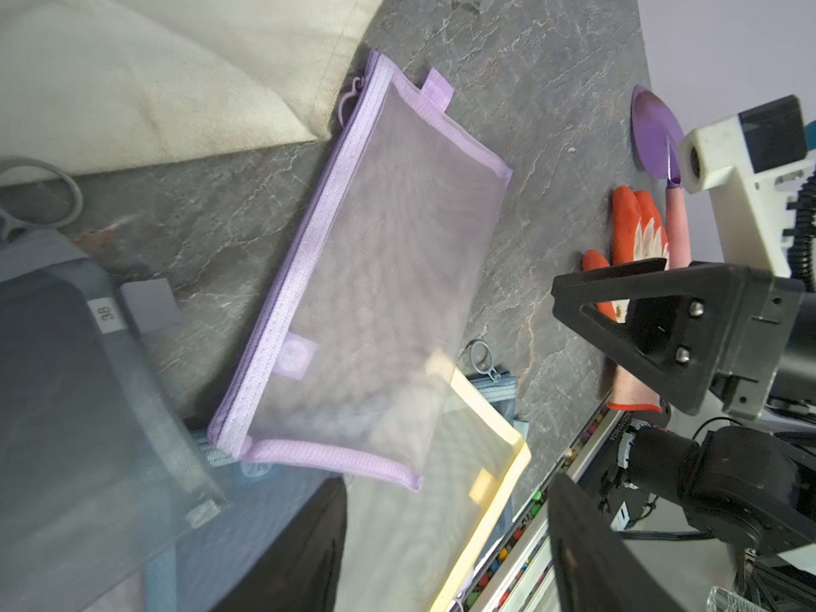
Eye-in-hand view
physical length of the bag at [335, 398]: 21.6 cm.
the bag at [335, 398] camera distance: 19.8 cm.
